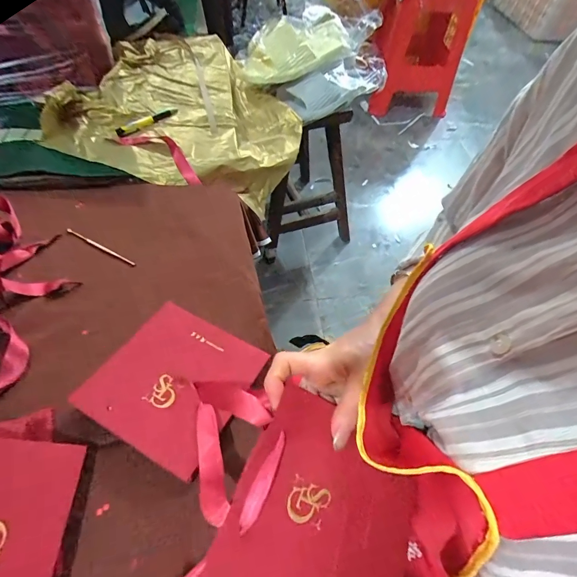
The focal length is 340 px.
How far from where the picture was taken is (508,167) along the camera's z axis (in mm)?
231

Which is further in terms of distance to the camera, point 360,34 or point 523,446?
point 360,34

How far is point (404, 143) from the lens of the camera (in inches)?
62.86

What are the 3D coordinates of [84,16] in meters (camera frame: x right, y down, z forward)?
(-0.332, -0.443, 0.548)

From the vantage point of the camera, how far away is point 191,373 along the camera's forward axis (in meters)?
0.346

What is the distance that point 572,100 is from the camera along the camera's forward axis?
18.8cm

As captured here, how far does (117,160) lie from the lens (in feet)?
1.780

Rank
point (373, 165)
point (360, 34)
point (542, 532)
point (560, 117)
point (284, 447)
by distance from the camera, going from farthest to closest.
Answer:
point (373, 165) → point (360, 34) → point (284, 447) → point (560, 117) → point (542, 532)

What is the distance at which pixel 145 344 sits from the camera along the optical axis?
360 mm

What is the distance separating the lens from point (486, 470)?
15.3 centimetres

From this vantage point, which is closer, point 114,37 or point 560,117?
point 560,117

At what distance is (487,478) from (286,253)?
38.94 inches

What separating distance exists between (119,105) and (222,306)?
465mm

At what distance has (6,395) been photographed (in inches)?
13.11

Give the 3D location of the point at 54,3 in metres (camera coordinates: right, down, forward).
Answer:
(-0.357, -0.435, 0.515)

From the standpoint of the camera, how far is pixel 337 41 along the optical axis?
0.767m

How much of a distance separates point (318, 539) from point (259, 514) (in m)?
0.046

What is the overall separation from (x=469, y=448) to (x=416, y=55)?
6.183 ft

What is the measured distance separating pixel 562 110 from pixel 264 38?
2.412ft

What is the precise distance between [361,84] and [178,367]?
0.798 meters

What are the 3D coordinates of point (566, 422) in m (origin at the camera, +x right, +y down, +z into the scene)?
(0.114, 0.055, 0.138)

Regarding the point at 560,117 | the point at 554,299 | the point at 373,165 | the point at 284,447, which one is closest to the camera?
the point at 554,299
